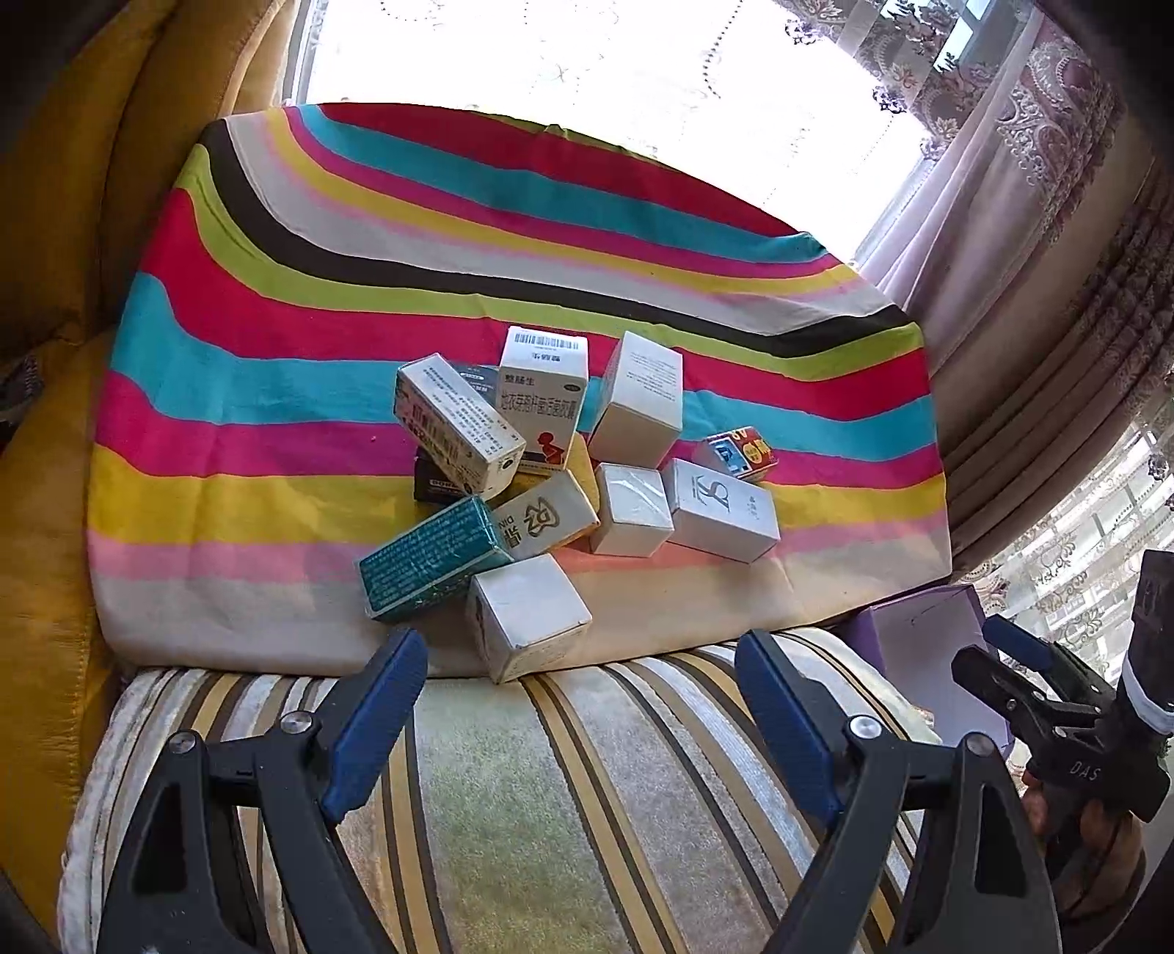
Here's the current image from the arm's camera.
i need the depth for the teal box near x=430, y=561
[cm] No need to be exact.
19
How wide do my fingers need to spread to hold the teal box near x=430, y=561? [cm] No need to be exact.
3
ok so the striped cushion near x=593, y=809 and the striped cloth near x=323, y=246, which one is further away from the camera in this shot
striped cloth
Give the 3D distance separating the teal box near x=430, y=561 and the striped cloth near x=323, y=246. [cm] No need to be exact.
35
